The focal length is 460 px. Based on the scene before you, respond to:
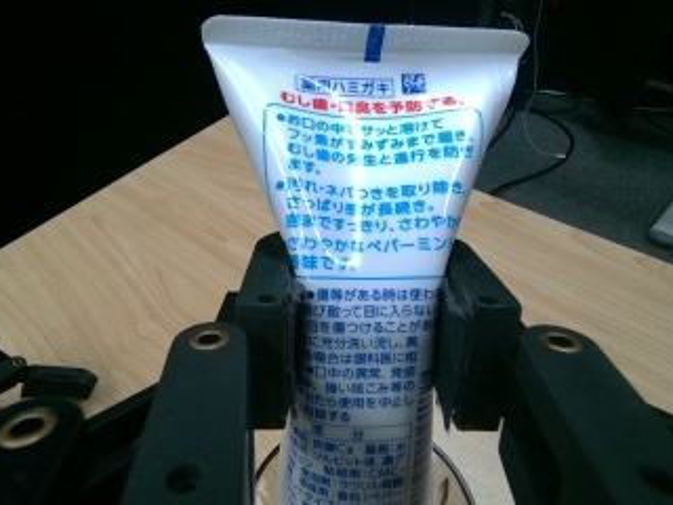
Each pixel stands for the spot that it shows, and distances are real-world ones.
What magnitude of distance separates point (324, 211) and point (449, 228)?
0.023 meters

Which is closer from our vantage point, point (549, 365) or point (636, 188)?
point (549, 365)

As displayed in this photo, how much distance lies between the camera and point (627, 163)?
1416mm

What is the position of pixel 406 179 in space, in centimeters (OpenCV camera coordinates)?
(1.3, -1.3, 8.4)

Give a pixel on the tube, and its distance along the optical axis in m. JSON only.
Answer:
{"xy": [362, 179], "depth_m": 0.084}

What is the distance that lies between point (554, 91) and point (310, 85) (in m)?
1.933

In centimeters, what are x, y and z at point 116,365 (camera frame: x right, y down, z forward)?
(-15.4, 7.9, 31.3)

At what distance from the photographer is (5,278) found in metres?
0.386

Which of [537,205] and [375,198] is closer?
[375,198]

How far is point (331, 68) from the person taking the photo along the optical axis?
84 mm

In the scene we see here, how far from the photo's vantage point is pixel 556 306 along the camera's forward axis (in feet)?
1.031

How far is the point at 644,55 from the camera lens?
1.185m

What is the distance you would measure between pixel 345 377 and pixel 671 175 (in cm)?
161.9

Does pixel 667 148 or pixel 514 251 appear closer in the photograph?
pixel 514 251

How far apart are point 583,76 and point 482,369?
1.698 metres

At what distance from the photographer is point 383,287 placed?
3.38 inches

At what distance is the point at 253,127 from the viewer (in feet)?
0.284

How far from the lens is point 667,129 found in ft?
4.957
